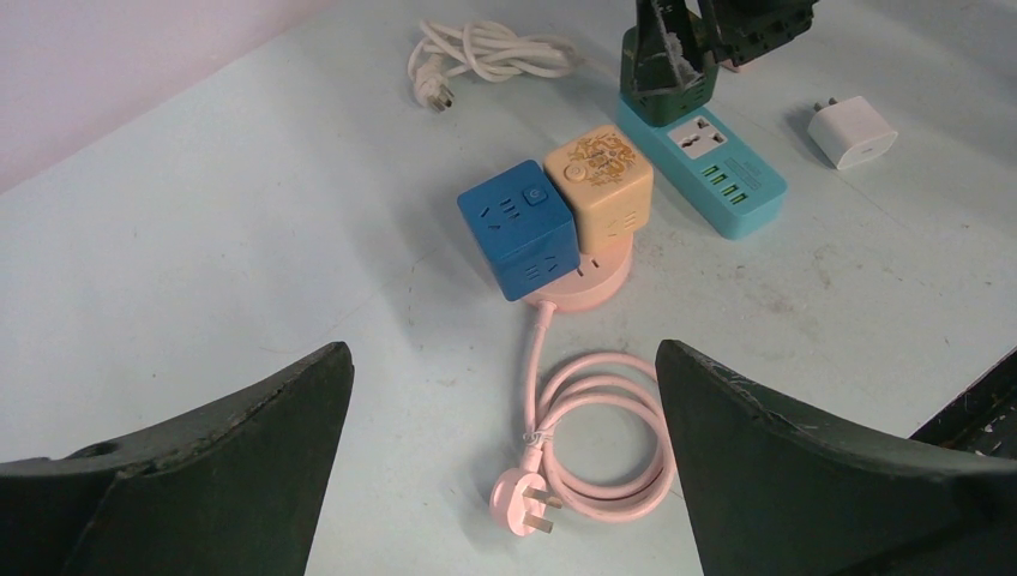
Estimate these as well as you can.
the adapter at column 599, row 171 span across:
57 mm
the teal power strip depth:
378 mm
